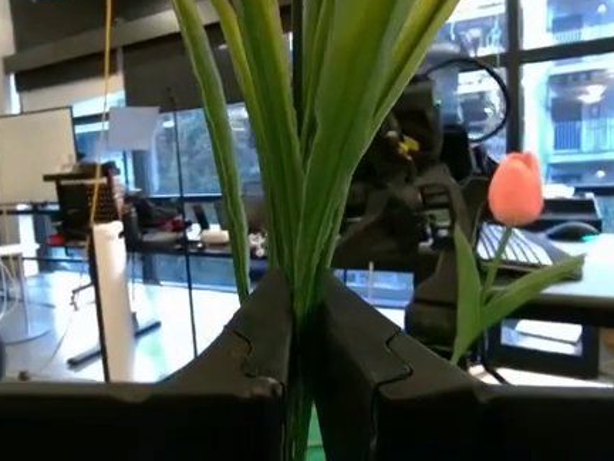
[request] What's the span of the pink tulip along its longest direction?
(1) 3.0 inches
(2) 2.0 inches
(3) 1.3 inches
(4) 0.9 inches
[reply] (2) 2.0 inches
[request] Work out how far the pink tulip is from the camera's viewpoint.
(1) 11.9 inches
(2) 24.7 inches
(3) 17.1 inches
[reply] (1) 11.9 inches
